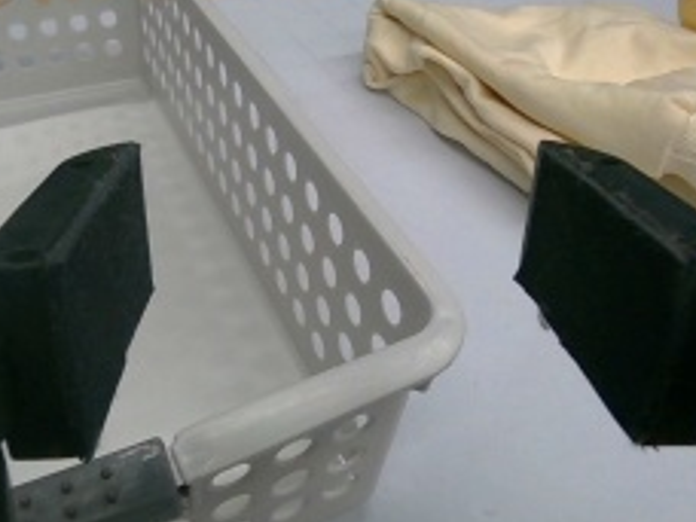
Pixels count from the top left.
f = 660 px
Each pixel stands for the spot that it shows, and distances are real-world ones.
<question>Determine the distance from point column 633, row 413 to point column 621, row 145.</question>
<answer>It comes to 0.206 metres.</answer>
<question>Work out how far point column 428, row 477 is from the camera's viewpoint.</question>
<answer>0.203 metres.</answer>
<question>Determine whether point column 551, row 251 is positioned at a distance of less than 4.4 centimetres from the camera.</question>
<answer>no</answer>
